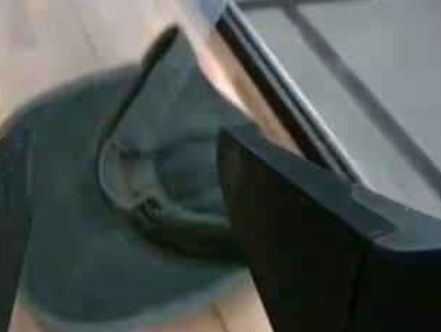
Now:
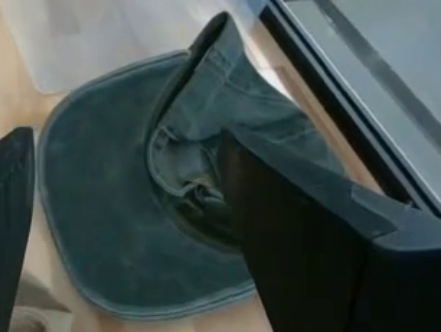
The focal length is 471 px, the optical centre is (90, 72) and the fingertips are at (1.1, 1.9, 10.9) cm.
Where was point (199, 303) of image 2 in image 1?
[145, 317]
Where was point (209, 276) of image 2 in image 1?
[156, 290]
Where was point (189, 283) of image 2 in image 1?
[136, 297]
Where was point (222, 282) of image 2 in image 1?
[169, 295]
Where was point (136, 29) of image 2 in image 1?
[94, 41]
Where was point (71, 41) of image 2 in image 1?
[27, 54]
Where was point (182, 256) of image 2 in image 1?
[129, 271]
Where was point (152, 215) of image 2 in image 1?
[103, 230]
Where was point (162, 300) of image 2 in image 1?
[108, 316]
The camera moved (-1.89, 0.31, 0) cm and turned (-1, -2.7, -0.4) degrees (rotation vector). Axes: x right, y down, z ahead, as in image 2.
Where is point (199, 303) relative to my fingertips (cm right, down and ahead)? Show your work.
Match in image 1: (145, 317)
Lens distortion: small
With the camera's turn undone = (145, 317) rotated by (1, 2.7, 0.4) degrees = (165, 309)
Shift in x = 165 − 199 = -34 px
Pixels from centre = 165 − 90 = 75 px
Depth = (focal length × move right − pixels from centre × move ahead) / shift = (471 × (-1.89) − 75 × 0) / (-34) = (-890.19 − 0) / (-34) = -890.19 / (-34) = 26.2 cm
Right of the camera = (x − centre x) × depth / focal length = (199 − 90) × 26.2 / 471 = 6.1 cm
Down from the camera = (y − centre y) × depth / focal length = (303 − 72) × 26.2 / 471 = 12.8 cm
From the fingertips = (right, down, depth) − fingertips = (6.1, 12.8, 26.2) − (1.1, 1.9, 10.9) = (5.0, 10.9, 15.3) cm
Between the fingers? no
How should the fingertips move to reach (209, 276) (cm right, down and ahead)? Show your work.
Match in image 1: (156, 290)
Lens distortion: small
With the camera's turn undone = (156, 290) rotated by (1, 2.7, 0.4) degrees = (177, 282)
Shift in x = 177 − 209 = -32 px
Pixels from centre = 177 − 90 = 87 px
Depth = (focal length × move right − pixels from centre × move ahead) / shift = (471 × (-1.89) − 87 × 0) / (-32) = (-890.19 − 0) / (-32) = -890.19 / (-32) = 27.8 cm
Right of the camera = (x − centre x) × depth / focal length = (209 − 90) × 27.8 / 471 = 7.0 cm
Down from the camera = (y − centre y) × depth / focal length = (276 − 72) × 27.8 / 471 = 12.0 cm
From the fingertips = (right, down, depth) − fingertips = (7.0, 12.0, 27.8) − (1.1, 1.9, 10.9) = (5.9, 10.1, 16.9) cm
Between the fingers? no
